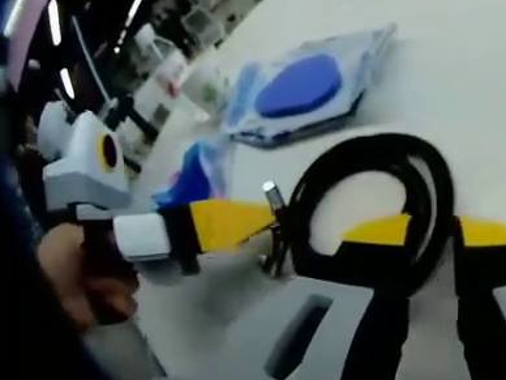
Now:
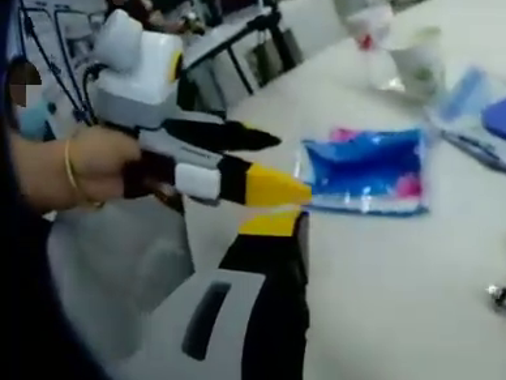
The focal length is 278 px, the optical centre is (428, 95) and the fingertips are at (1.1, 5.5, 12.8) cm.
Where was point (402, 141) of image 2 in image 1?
[192, 161]
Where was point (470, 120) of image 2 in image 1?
[250, 114]
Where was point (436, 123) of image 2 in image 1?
[224, 131]
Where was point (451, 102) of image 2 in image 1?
[235, 106]
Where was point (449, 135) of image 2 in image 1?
[236, 136]
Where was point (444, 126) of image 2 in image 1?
[230, 130]
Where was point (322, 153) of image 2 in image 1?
[163, 200]
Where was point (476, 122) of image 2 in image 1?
[254, 113]
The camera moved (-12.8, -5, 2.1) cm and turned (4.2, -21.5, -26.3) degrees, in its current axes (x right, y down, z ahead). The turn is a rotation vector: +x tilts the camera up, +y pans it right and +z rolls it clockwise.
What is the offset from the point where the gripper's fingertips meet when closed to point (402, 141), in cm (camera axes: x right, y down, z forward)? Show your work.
Match in image 1: (192, 161)
Lens distortion: too large to triangulate
Depth ≈ 23.7 cm
Right of the camera = (x − centre x) × depth / focal length = (402 − 428) × 23.7 / 278 = -2.2 cm
Down from the camera = (y − centre y) × depth / focal length = (141 − 95) × 23.7 / 278 = 3.9 cm
From the fingertips = (right, down, depth) − fingertips = (-2.2, 3.9, 23.7) − (1.1, 5.5, 12.8) = (-3.3, -1.6, 10.9) cm
Between the fingers? no
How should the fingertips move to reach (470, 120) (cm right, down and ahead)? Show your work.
Match in image 1: (250, 114)
Lens distortion: too large to triangulate
Depth ≈ 29.1 cm
Right of the camera = (x − centre x) × depth / focal length = (470 − 428) × 29.1 / 278 = 4.4 cm
Down from the camera = (y − centre y) × depth / focal length = (120 − 95) × 29.1 / 278 = 2.6 cm
From the fingertips = (right, down, depth) − fingertips = (4.4, 2.6, 29.1) − (1.1, 5.5, 12.8) = (3.3, -2.9, 16.3) cm
Between the fingers? no
